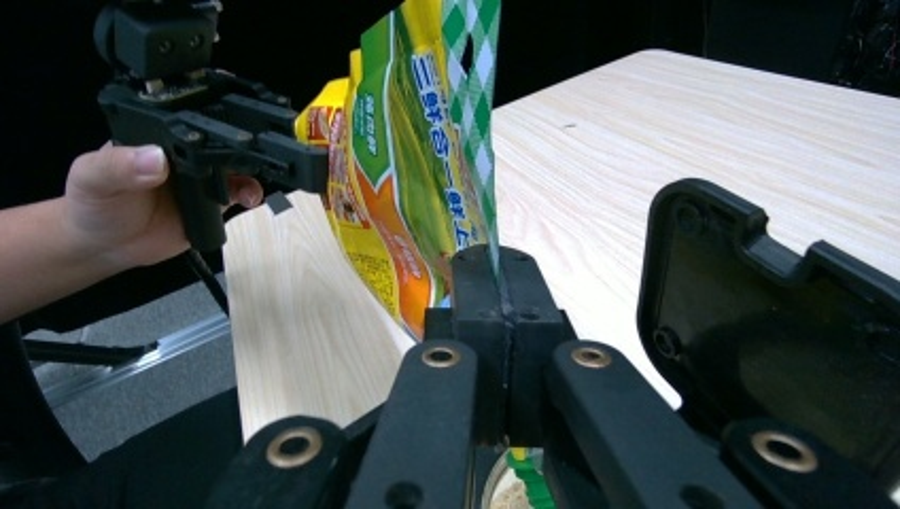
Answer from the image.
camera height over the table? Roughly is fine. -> It's 23 cm up.
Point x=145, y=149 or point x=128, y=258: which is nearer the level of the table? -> Point x=128, y=258 is lower.
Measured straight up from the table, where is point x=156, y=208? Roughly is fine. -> Its height is 11 cm.
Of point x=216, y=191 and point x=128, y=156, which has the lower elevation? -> It's point x=216, y=191.
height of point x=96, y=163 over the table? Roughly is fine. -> Its height is 16 cm.
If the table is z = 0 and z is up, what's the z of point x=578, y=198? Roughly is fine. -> It's 0 cm up.
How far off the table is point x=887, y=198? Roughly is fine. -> It's 0 cm up.
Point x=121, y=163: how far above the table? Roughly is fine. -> It's 16 cm up.
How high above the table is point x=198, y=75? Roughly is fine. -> It's 18 cm up.
